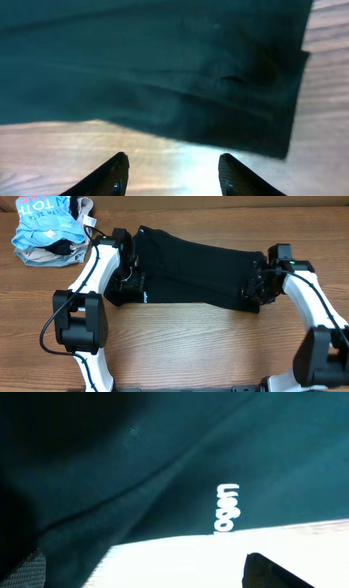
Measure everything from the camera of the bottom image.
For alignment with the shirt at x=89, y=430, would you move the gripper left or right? left
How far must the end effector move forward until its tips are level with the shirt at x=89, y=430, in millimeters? 46
